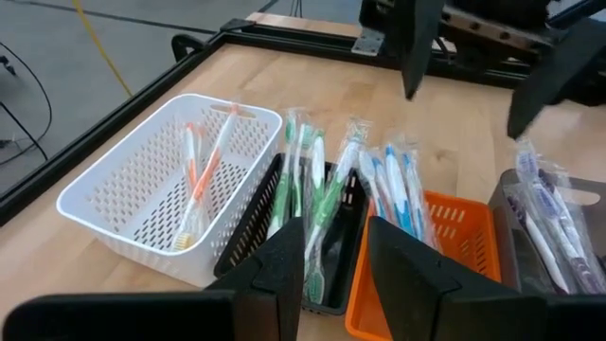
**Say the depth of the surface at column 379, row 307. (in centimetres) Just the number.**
28.0

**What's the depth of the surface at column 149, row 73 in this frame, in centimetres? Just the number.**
229.5

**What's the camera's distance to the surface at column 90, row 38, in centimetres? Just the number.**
272.9

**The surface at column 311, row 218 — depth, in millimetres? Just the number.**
292

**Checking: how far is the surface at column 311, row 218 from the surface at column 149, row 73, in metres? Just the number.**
2.460

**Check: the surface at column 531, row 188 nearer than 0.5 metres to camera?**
yep

